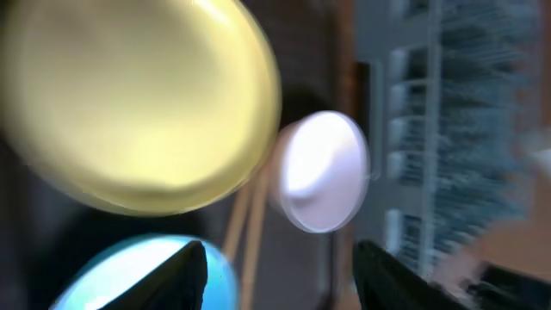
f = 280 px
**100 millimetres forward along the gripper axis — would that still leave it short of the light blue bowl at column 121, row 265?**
no

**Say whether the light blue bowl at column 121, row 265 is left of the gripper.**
yes

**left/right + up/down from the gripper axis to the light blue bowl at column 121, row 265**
left by 116 millimetres / down by 94 millimetres

